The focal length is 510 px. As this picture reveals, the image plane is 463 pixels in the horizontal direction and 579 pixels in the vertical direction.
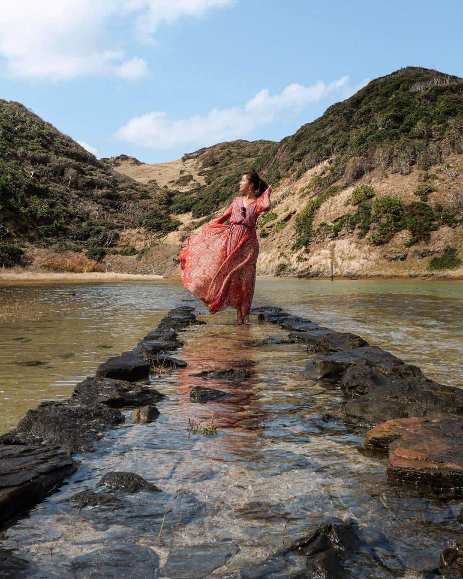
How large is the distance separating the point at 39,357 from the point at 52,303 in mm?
9965

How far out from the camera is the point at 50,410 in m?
3.94

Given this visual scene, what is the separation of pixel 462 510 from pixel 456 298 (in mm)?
15606

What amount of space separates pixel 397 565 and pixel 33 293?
21.9 metres

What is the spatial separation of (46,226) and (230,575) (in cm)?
5457

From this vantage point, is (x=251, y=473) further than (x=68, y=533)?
Yes

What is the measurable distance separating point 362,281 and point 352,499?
3300 centimetres

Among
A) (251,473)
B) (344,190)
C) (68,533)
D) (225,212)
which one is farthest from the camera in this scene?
(344,190)

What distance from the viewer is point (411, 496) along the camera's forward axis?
2705 millimetres

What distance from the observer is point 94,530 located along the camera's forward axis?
92.3 inches

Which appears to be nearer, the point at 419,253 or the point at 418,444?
the point at 418,444

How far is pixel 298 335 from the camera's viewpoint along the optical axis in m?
8.38

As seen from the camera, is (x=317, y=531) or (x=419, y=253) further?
(x=419, y=253)

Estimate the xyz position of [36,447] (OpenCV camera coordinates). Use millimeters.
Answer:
(-1241, 1009, 3256)

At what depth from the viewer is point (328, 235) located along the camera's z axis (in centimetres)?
4269

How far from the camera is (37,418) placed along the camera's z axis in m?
3.75

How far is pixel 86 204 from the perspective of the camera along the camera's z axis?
65.9m

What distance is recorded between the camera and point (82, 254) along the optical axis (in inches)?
2002

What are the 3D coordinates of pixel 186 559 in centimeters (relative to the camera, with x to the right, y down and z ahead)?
(-19, 112, 213)

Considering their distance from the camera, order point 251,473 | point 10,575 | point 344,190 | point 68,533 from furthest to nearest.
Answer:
point 344,190 → point 251,473 → point 68,533 → point 10,575

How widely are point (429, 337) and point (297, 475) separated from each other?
6252mm

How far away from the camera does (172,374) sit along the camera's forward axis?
5.92m

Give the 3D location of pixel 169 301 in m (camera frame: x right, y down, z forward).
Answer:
(-2.19, 0.42, 18.08)
